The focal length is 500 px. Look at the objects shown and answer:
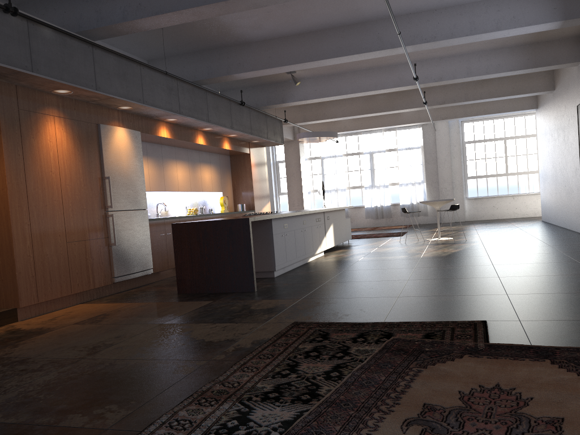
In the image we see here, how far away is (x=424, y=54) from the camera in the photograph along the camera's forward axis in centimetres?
1033

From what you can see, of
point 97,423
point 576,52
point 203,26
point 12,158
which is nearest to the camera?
point 97,423

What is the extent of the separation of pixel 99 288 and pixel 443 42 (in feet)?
20.9

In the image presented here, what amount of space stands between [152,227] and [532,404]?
22.7 ft

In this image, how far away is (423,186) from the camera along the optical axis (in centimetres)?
1910

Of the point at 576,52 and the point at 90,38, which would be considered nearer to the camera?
the point at 90,38

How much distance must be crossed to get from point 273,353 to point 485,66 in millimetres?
8917

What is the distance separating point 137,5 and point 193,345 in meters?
4.32

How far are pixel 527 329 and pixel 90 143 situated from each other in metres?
5.97

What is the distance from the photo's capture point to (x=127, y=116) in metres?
7.77

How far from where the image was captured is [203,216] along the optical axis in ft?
32.3

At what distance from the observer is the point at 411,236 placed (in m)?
13.6

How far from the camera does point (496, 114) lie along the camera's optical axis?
52.4 feet

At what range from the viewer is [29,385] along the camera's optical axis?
3.38 metres

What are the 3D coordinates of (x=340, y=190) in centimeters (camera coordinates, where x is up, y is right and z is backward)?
(152, 115, -2008)

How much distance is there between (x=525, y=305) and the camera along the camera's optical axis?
4.58 m

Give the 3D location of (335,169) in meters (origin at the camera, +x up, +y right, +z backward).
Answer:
(2.38, 0.97, -20.10)

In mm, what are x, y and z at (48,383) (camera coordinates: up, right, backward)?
(-1045, -1772, -3389)

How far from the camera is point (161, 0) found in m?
5.98

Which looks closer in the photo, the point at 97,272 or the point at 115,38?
the point at 97,272

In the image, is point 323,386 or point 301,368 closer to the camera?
point 323,386

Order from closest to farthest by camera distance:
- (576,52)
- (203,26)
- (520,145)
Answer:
(203,26) → (576,52) → (520,145)

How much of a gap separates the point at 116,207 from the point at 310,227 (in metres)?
3.58
